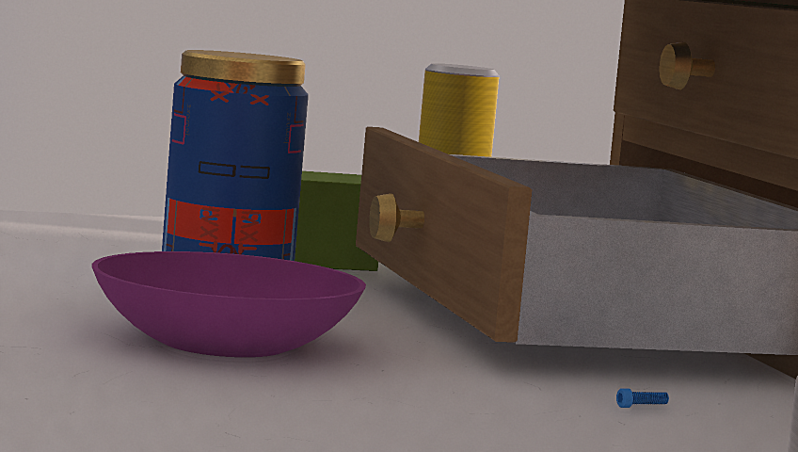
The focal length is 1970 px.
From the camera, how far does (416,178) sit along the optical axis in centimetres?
113.7

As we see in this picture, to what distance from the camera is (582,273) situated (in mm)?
989

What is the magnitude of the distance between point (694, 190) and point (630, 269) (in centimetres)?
27.4

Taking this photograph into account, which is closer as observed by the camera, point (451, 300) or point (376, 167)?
point (451, 300)

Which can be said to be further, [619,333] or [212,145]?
[212,145]

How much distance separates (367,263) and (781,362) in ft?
1.065

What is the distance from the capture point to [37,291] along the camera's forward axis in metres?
1.111

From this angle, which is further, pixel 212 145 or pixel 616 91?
pixel 616 91

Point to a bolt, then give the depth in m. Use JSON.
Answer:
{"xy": [640, 397], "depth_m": 0.942}

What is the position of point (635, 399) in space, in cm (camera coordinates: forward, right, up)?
(94.0, 11.3, -8.3)

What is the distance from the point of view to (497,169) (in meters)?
1.278

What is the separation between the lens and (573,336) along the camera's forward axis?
0.993m

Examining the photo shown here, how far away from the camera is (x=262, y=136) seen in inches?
45.10

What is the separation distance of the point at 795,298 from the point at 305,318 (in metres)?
0.259

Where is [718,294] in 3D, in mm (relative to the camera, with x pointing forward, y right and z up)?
(1009, 164, -35)

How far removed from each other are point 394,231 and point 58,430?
34.5 centimetres

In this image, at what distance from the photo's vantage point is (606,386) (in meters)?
0.988

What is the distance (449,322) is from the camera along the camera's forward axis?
113.1 centimetres
